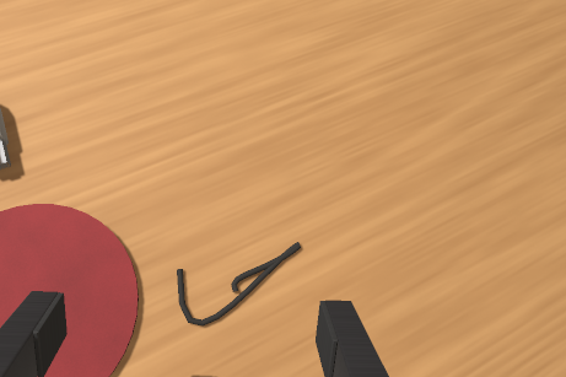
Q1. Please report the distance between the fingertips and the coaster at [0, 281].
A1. 120 millimeters

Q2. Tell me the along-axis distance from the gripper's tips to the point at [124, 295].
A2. 61 millimeters

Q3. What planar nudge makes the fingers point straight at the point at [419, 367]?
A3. right 111 millimeters, then down 74 millimeters

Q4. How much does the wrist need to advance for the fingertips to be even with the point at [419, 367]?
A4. 54 millimeters

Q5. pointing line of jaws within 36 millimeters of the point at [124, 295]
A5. no

